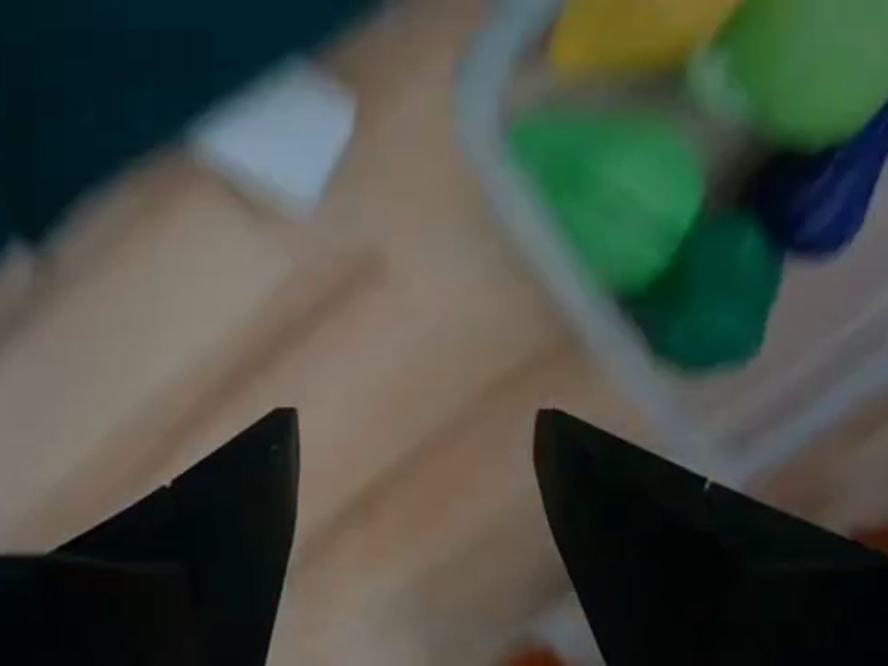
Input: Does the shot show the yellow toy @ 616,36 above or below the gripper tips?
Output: In the shot, the yellow toy @ 616,36 is above the gripper tips.
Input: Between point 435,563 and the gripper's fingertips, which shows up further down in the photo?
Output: Point 435,563 is further down in the photo.
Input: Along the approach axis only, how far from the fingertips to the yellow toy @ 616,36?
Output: 3.1 inches ahead.
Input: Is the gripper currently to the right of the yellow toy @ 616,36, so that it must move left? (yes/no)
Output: No.
